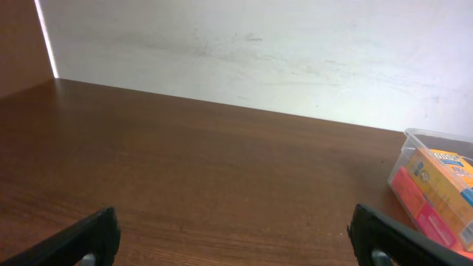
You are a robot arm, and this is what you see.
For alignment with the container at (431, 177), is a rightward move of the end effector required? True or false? true
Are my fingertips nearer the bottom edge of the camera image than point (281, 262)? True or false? false
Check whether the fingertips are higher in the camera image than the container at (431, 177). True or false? false
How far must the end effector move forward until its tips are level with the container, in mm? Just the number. 195
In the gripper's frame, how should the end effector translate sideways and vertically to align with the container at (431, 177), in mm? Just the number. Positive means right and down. 265, 125
